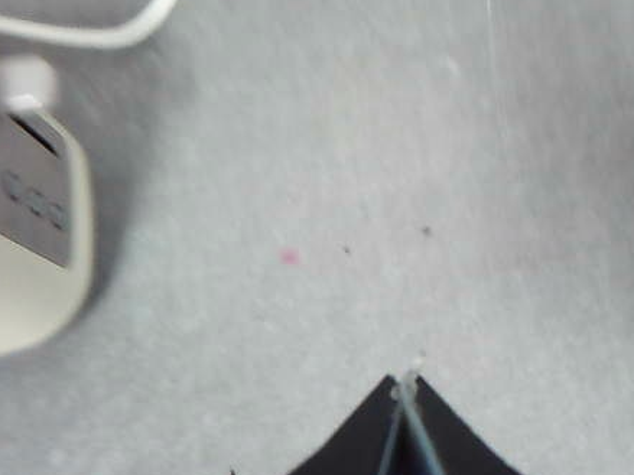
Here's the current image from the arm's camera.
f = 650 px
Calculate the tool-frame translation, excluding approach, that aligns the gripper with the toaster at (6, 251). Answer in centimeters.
Left by 18.8 centimeters, down by 3.3 centimeters
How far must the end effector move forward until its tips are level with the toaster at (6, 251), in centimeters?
16.9 centimeters
